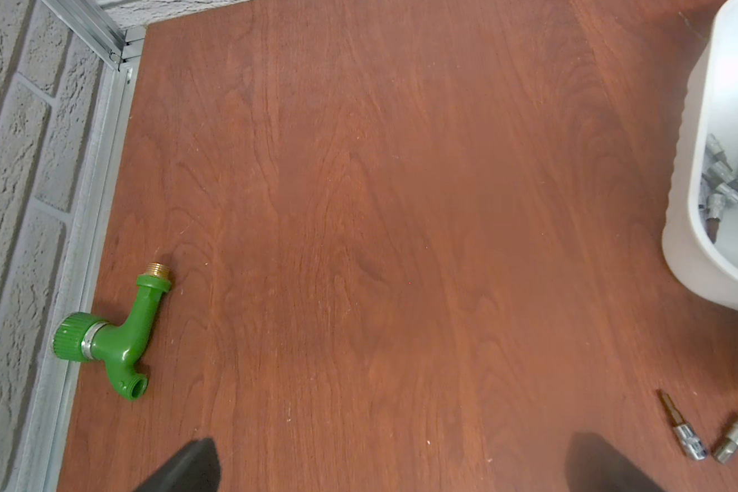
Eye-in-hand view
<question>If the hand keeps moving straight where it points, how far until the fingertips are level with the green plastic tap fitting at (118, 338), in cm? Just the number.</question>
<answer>18.4</answer>
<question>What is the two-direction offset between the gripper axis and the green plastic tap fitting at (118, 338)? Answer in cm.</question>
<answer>left 23.6 and down 13.0</answer>
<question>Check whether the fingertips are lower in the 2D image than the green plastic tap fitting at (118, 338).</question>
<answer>yes</answer>
